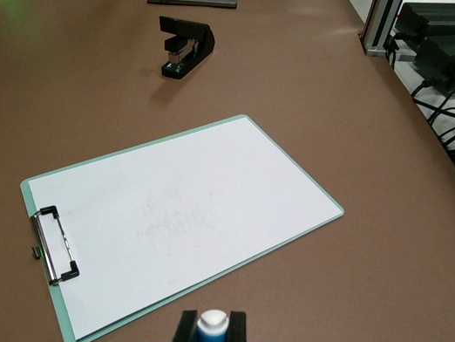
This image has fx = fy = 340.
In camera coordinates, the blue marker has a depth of 5 in.
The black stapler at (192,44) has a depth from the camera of 23 in.
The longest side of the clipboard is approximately 12 in.
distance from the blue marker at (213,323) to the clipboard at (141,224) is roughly 9 in
